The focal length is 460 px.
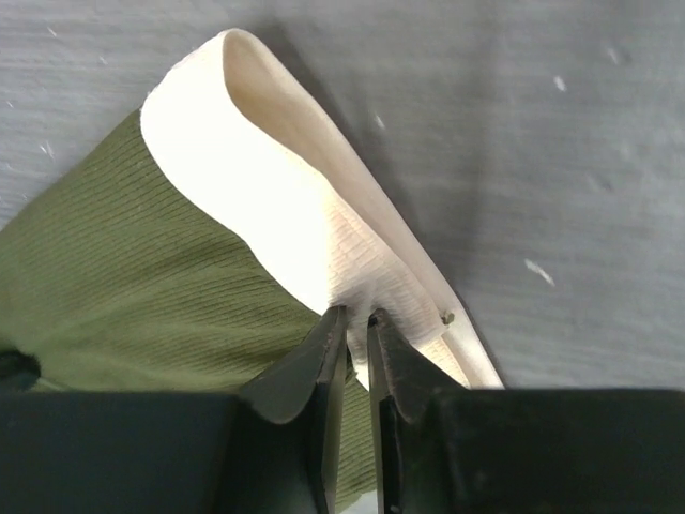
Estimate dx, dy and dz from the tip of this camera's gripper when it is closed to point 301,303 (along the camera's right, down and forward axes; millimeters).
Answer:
(-18, -4, 10)

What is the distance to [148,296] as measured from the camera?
18.1cm

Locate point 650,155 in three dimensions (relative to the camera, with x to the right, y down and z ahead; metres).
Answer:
(0.073, -0.024, 0.106)

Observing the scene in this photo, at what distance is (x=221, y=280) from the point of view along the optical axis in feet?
0.541

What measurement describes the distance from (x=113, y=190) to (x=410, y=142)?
0.103 meters

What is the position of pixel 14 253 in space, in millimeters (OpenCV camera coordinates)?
(-135, -1, 195)

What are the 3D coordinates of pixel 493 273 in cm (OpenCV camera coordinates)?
(4.4, 0.5, 13.4)

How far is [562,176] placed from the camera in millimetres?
115

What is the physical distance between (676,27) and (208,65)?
107 mm

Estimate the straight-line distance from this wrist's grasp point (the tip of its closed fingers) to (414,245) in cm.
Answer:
3.2

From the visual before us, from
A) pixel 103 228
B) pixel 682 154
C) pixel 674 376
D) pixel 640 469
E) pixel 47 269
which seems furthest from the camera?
pixel 47 269

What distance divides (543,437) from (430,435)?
0.012 meters

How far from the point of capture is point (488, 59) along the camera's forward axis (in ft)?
0.355

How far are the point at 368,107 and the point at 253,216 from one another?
4.6 cm

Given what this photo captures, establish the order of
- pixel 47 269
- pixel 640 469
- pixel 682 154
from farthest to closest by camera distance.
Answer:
pixel 47 269, pixel 682 154, pixel 640 469

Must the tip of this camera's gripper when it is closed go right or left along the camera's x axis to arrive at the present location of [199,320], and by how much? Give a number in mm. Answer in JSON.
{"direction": "left", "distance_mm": 58}

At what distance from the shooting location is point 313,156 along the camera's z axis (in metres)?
0.129

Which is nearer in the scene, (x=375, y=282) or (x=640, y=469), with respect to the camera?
(x=640, y=469)

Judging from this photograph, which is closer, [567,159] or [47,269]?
[567,159]

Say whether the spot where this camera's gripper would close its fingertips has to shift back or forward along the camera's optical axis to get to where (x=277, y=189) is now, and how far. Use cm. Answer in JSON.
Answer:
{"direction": "back", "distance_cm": 2.0}

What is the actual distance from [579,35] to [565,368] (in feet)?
0.312

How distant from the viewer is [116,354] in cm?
20.7

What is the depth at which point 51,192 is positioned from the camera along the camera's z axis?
0.172 metres

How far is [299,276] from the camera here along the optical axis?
144 mm

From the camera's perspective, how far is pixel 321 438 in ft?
0.269

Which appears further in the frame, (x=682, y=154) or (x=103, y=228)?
(x=103, y=228)
